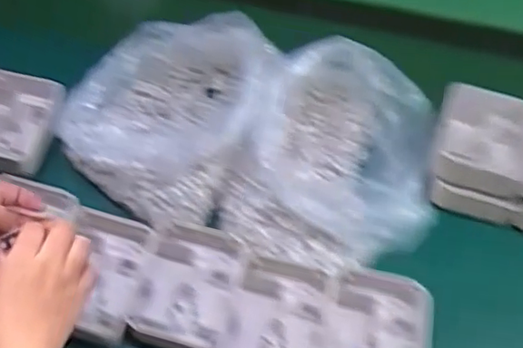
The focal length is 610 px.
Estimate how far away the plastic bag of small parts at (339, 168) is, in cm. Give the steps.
Endpoints: (329, 37), (329, 271)
Actual size ≈ 27.5 cm
Apparent size = 271 - 37 = 234 px
Depth = focal length × actual size / apparent size = 610 × 27.5 / 234 = 71.7 cm
